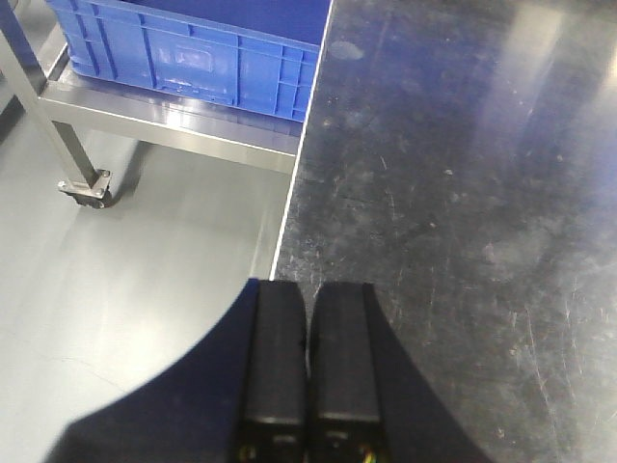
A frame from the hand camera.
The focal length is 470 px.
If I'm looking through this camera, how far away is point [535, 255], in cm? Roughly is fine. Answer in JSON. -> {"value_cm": 28}
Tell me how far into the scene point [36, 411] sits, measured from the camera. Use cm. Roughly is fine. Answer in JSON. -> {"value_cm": 94}
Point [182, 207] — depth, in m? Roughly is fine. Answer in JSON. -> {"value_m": 1.19}
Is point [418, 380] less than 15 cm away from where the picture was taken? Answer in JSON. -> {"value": true}
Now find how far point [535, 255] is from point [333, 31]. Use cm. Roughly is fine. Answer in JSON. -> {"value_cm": 20}
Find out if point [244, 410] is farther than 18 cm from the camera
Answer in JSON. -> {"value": false}
